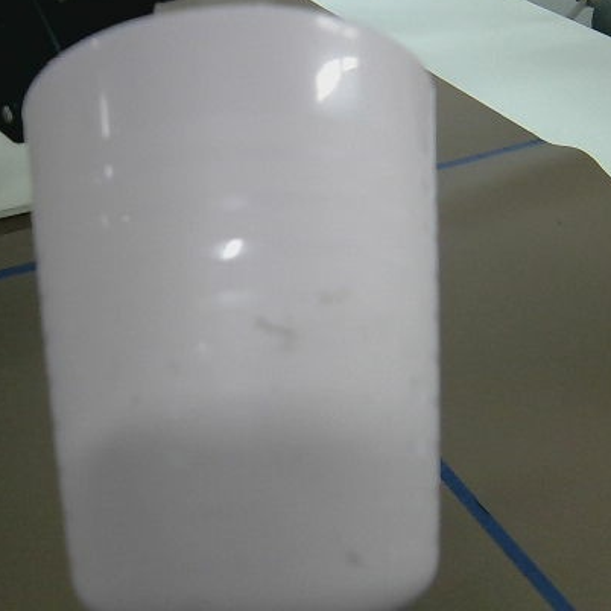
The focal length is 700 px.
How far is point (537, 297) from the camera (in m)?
0.552
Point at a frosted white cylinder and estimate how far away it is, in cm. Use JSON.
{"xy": [233, 155], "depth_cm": 11.1}
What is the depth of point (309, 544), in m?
0.112
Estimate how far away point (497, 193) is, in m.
0.672
